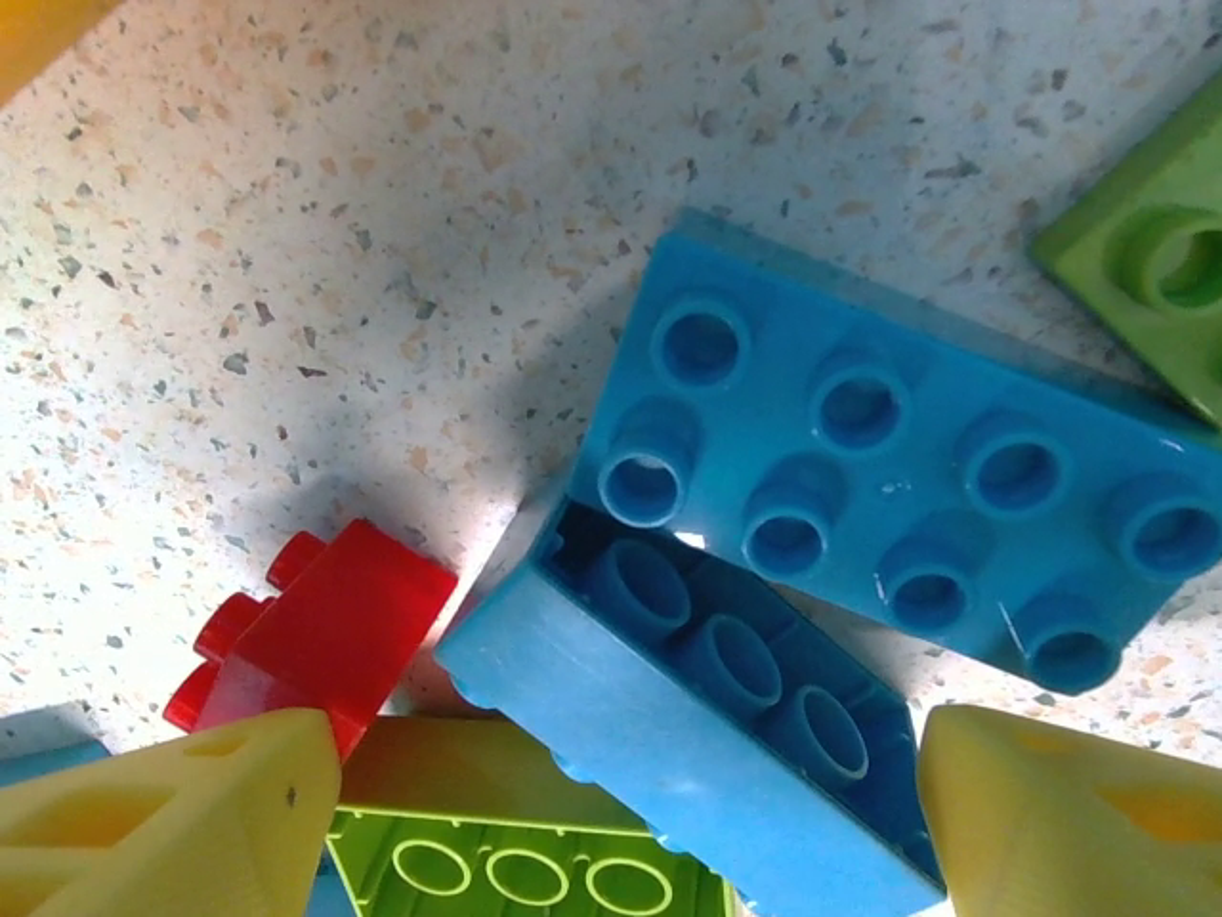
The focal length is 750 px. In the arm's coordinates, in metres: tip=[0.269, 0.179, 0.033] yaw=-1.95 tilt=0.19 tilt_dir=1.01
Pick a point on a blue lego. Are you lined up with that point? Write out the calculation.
Blue lego: pixel (676, 688)
Where the gripper would land: (624, 743)
Offset right in the picture: about 0.007 m
Offset up in the picture: about 0.015 m
Picture right, in the arm's axes = (cos(yaw), sin(yaw)) = (cos(-1.95), sin(-1.95)) = (-0.370, -0.929)
Picture up, in the arm's axes = (-sin(yaw), cos(yaw)) = (0.929, -0.370)
Move = offset right * picture right + offset up * picture up = 0.007 * (-0.370, -0.929) + 0.015 * (0.929, -0.370) = (0.011, -0.012) m
New position = tip + move = (0.269, 0.179) + (0.011, -0.012) = (0.280, 0.167) m
Distance to move = sqrt(0.011^2 + (-0.012)^2) = 0.016 m
Lined up (within 0.02 m)? 0.016 < 0.02, so yes
